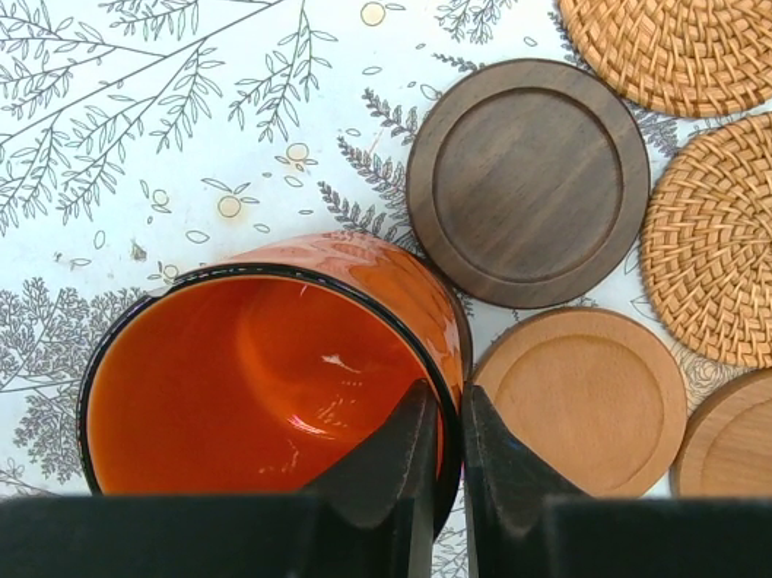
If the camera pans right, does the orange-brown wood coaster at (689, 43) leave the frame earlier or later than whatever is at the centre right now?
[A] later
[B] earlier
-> A
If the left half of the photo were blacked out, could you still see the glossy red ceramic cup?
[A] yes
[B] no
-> B
